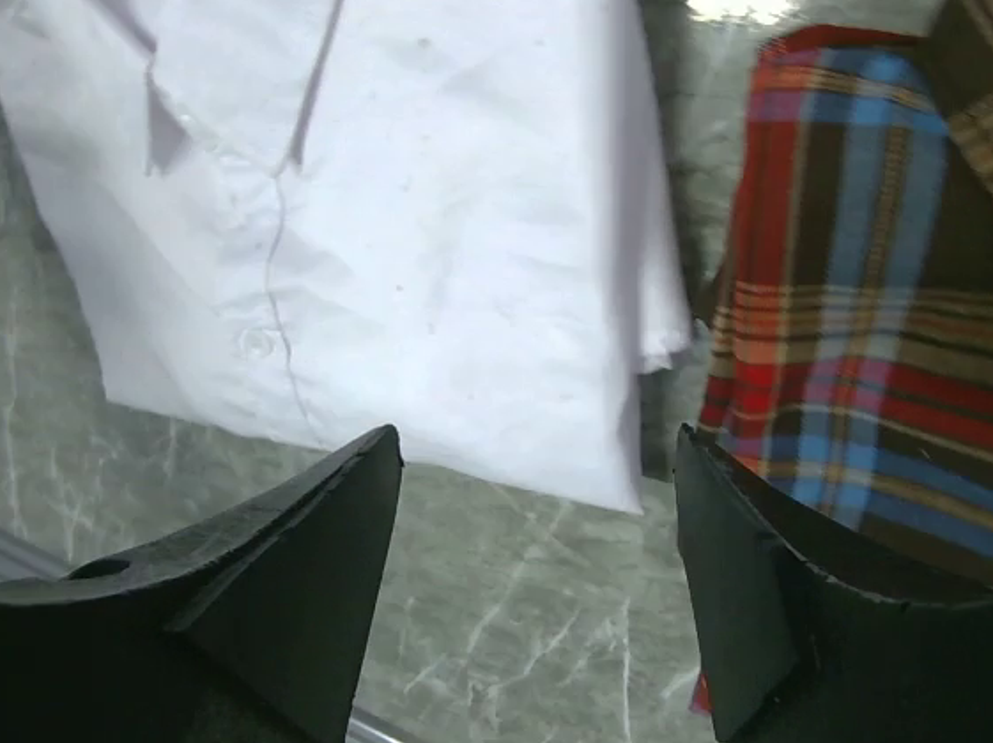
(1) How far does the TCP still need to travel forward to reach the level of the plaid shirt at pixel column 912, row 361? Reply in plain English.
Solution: In the pointing direction, the distance still to close between the jaws and the plaid shirt at pixel column 912, row 361 is 31 millimeters.
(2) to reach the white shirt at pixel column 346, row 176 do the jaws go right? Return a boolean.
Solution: false
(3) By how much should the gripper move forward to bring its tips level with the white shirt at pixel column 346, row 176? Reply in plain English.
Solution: Moving straight along its axis, the tool tip reaches the level of the white shirt at pixel column 346, row 176 after 105 millimeters.
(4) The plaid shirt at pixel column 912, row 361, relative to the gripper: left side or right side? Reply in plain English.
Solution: The plaid shirt at pixel column 912, row 361 is positioned to the gripper's right.
